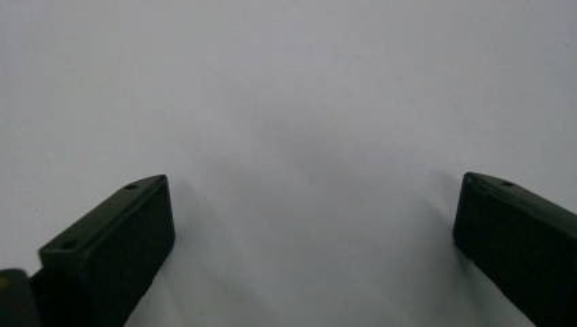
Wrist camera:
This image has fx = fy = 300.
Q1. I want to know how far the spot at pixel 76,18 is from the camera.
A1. About 0.135 m

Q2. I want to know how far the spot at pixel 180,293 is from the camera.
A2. About 0.091 m

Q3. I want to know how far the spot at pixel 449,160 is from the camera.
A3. About 0.113 m

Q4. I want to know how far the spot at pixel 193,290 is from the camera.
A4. About 0.091 m

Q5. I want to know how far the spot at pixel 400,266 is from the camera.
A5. About 0.096 m

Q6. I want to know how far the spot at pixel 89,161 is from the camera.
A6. About 0.107 m

